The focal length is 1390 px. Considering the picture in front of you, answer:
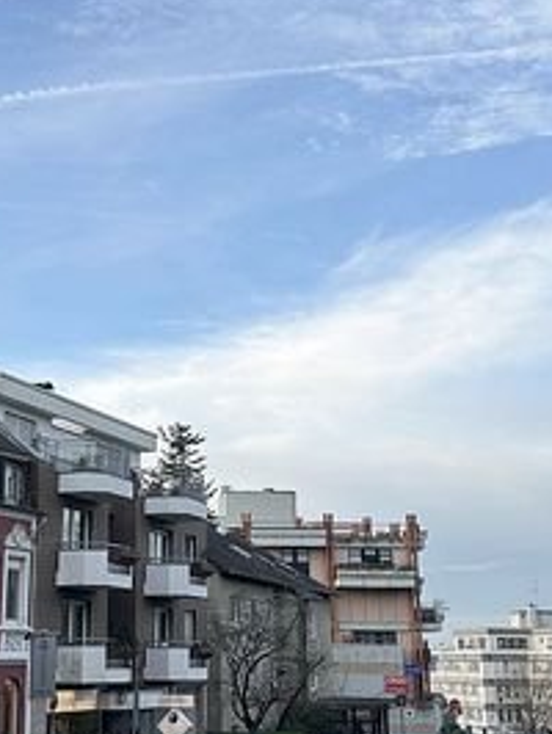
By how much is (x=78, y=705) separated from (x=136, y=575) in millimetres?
5663

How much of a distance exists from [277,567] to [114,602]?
2605 centimetres

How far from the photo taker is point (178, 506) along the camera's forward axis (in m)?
50.3

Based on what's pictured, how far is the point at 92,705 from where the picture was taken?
43890 mm

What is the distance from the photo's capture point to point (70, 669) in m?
41.4

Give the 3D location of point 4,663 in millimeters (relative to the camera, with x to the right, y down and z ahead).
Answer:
(-7369, 8059, 37079)

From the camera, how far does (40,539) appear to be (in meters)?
42.4

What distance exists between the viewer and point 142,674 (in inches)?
1845

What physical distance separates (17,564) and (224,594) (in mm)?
21829

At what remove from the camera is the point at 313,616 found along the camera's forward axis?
241 feet

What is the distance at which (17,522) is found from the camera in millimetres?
38345

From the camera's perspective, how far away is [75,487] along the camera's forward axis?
145 feet

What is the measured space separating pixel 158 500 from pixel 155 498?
0.21 m

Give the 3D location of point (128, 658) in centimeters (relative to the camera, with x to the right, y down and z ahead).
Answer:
(-489, 963, 4549)

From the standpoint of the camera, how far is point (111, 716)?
46.6 metres

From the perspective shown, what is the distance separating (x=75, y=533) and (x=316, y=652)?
2808 centimetres

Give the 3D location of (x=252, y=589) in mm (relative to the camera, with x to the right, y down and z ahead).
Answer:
(-1099, 10091, 62883)
